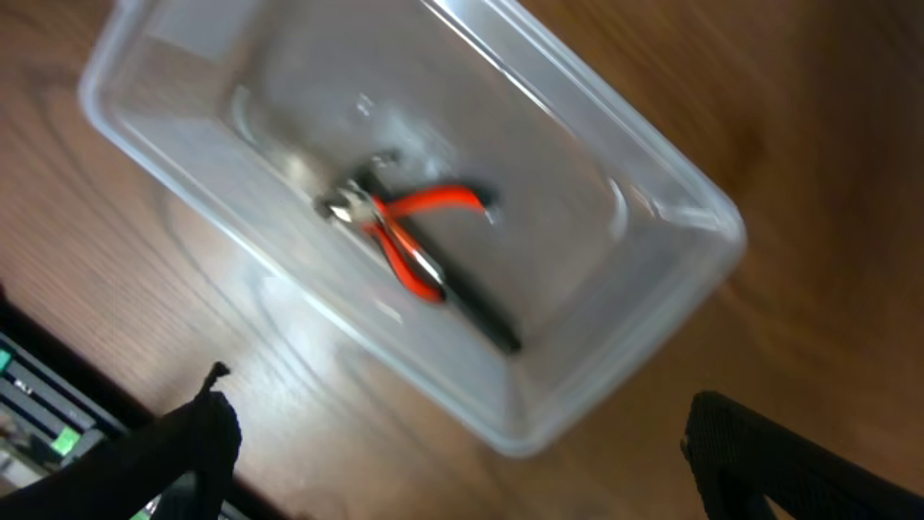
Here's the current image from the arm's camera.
lateral move to align with the pliers - 3.0 inches to the left
move to the container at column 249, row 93 in tool frame - 6.0 inches to the left, 1.6 inches up, 11.0 inches forward
the pliers approach depth from fingertips - 10.2 inches
